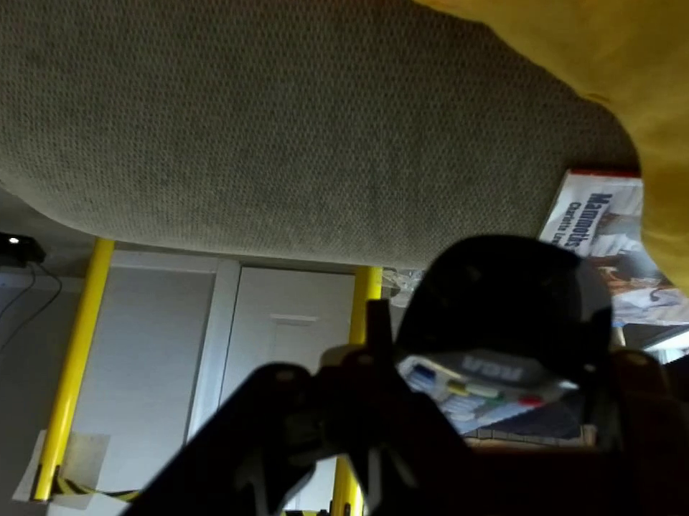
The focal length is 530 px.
- 150 centimeters: is point column 231, row 319 farther than that from the camera? Write 1 for yes and 0 for no.
= 1
- For this image, determine the depth of the book titled Mammoths located at column 616, row 246. [cm] Number only.
= 29.2
- Find the difference in distance from the camera, point column 659, row 190 versus point column 593, row 64. [cm] Number only.
= 2.7
- Could you check which is nearer to the camera, point column 1, row 393 or the black remote control located at column 504, row 294?
= black remote control located at column 504, row 294
- Estimate how far from the lens point column 2, row 32 is. [cm] Number only.
= 24.4
- Which sits closer to the camera, point column 138, row 115 or point column 328, row 294, in this frame?
= point column 138, row 115
- From the black remote control located at column 504, row 294, how far is the book titled Mammoths located at column 616, row 246 (cm)? Number only.
= 19.7
